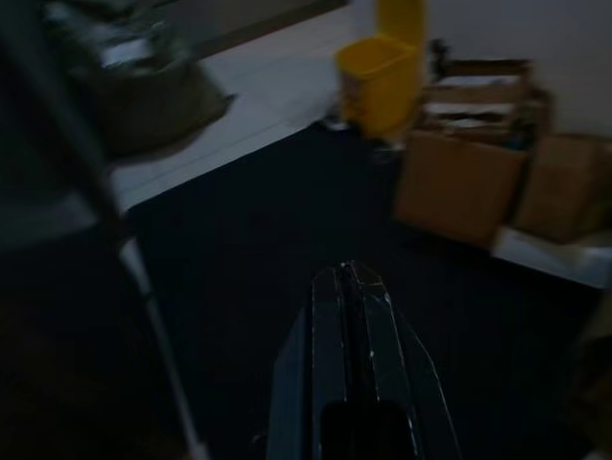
In this image, the depth of the spot at x=220, y=441 is roughly 85.0 centimetres.
Relative to the camera, the spot at x=338, y=361 sits at a depth of 7.4 centimetres.
In this image, the depth of the spot at x=421, y=408 is roughly 6.6 centimetres.
In this image, the depth of the spot at x=459, y=85 is roughly 89.9 centimetres.
